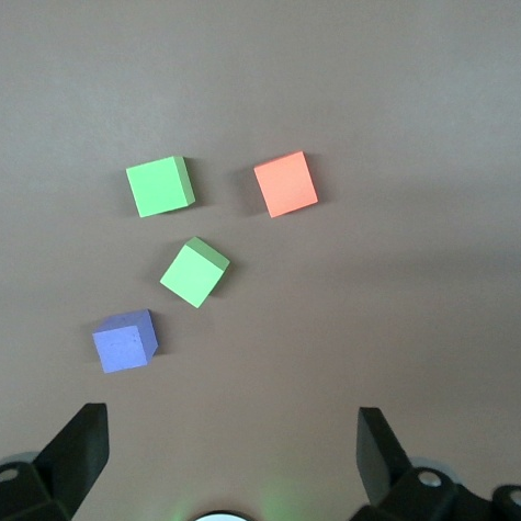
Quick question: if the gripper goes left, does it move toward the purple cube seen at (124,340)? yes
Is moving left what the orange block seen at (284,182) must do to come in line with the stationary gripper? yes
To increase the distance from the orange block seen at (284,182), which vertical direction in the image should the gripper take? down
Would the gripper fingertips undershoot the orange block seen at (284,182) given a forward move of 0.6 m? no
